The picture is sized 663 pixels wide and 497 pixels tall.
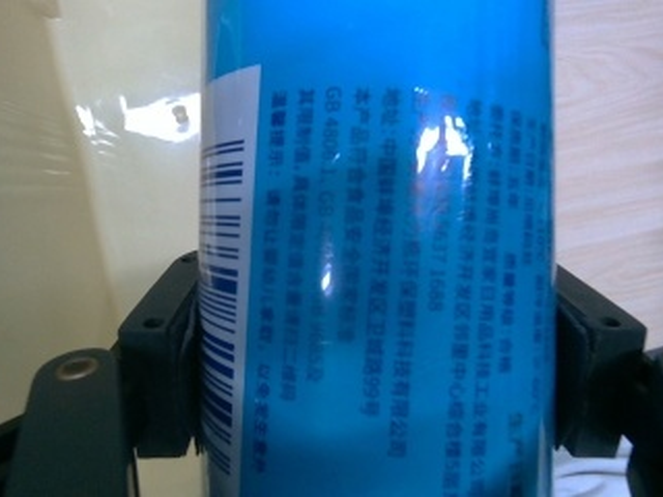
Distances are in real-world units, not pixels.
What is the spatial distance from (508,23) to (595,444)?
0.068 m

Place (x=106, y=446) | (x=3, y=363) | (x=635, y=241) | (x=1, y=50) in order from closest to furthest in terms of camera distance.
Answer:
1. (x=106, y=446)
2. (x=3, y=363)
3. (x=1, y=50)
4. (x=635, y=241)

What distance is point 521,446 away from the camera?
6.5 cm

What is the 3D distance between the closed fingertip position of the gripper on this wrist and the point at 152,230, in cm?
23.8

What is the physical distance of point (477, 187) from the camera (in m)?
0.062

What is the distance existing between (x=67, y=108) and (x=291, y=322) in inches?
11.85

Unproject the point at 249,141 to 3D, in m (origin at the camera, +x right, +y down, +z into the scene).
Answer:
(-0.012, -0.015, 0.063)

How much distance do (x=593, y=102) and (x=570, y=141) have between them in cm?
3.7

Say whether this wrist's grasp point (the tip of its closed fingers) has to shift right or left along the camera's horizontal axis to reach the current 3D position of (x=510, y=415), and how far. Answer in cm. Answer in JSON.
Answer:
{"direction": "right", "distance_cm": 2.0}

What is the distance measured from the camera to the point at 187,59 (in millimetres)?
302

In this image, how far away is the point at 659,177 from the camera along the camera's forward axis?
0.392 m

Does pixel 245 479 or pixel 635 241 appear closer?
pixel 245 479

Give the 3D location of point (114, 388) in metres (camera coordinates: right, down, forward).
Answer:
(-0.030, 0.019, 0.060)

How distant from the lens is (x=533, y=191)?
0.067m

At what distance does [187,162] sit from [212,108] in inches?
10.20

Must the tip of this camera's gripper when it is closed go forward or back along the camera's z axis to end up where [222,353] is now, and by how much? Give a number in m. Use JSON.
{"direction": "back", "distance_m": 0.047}

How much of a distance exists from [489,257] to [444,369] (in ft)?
0.054

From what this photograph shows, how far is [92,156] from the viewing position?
0.296 meters

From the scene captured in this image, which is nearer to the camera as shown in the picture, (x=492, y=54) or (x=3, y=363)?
(x=492, y=54)

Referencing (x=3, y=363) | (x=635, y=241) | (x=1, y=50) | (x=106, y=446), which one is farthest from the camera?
(x=635, y=241)

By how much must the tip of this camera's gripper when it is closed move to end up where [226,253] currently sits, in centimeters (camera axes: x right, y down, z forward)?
(-2.0, -0.7, -4.8)

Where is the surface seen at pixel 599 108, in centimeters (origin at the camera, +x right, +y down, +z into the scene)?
(21.7, -11.4, 37.2)

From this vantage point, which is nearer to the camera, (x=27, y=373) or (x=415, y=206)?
(x=415, y=206)

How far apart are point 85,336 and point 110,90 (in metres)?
0.163

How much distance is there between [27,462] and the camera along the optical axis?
4.8 centimetres

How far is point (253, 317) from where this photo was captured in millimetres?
63

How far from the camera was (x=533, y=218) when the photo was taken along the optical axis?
6.6 centimetres
